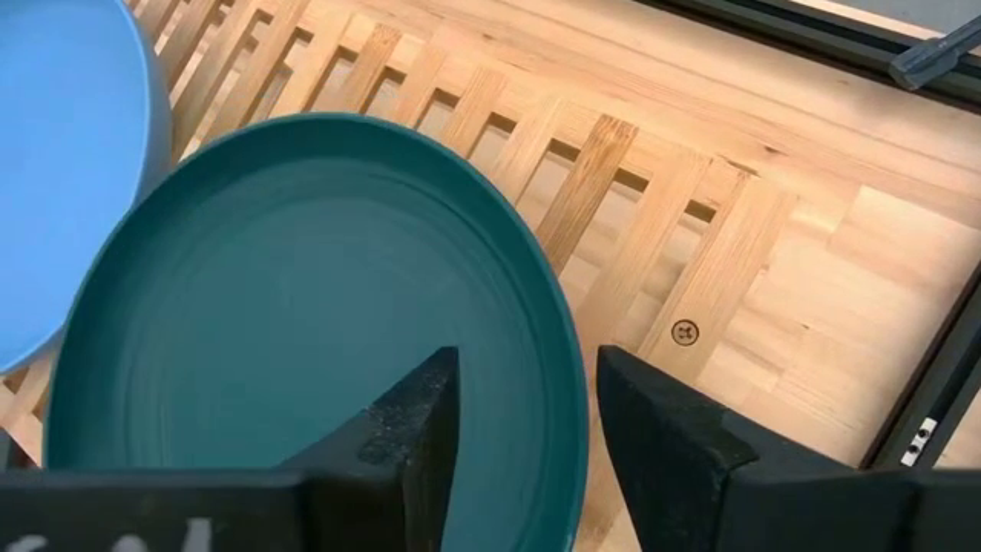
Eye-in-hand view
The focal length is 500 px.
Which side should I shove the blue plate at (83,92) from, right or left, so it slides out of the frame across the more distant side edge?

left

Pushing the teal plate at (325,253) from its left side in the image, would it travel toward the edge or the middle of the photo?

the middle

